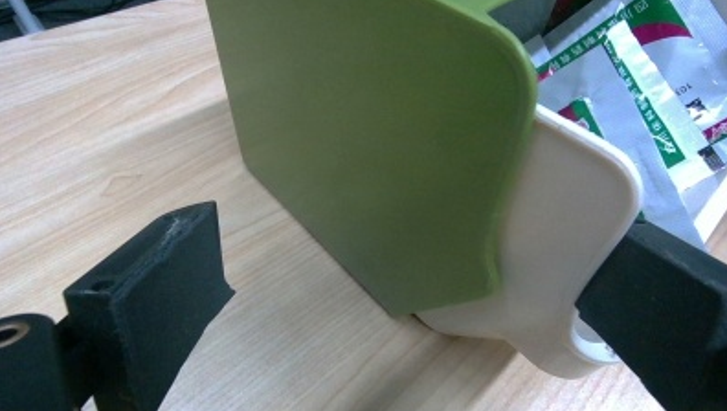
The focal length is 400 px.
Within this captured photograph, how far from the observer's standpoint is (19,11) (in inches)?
52.18

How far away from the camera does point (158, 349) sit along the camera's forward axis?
70 millimetres

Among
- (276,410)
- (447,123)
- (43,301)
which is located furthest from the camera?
(43,301)

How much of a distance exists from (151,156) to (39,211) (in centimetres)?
5.9

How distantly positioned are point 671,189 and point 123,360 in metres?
0.153

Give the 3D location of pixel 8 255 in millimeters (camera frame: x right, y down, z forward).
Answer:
(-162, 23, 178)

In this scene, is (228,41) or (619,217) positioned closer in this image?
(619,217)

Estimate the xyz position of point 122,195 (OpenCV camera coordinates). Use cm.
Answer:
(-12.6, -0.5, 20.4)

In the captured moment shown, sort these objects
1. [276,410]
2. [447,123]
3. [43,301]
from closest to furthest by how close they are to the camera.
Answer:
[447,123] < [276,410] < [43,301]

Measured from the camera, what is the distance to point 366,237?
0.492 ft

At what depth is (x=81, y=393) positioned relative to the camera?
2.37 inches

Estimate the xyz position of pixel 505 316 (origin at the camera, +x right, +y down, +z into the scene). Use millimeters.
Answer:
(40, 32, 113)

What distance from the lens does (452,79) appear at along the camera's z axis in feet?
0.272

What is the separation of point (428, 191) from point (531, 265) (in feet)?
0.106

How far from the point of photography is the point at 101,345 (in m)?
0.062

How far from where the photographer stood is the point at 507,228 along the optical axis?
0.303 ft

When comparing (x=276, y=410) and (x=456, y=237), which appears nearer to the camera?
(x=456, y=237)

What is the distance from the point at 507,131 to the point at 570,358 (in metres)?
0.059

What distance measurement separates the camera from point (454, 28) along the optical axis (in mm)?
76

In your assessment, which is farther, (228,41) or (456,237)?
(228,41)

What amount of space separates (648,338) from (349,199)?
0.098 m

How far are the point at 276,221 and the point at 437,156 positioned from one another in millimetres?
122

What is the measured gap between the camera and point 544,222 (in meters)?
0.078
